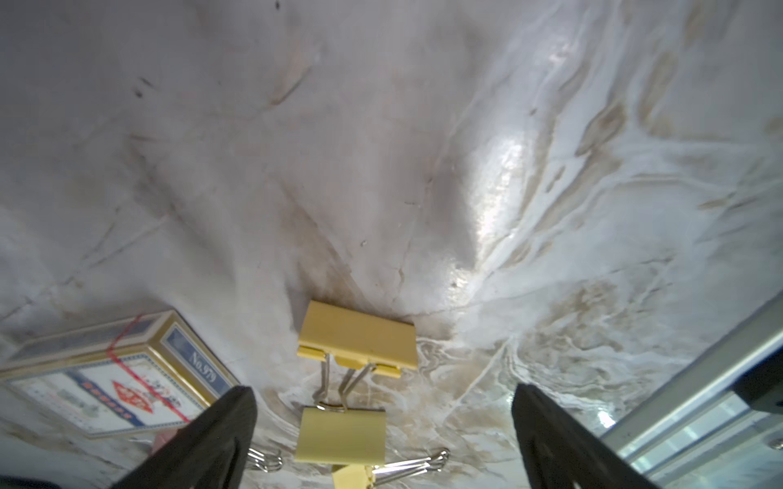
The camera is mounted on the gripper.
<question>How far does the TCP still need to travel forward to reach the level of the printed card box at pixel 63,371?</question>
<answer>Approx. 2.0 cm.</answer>
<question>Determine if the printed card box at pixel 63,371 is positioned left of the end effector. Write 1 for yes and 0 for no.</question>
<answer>1</answer>
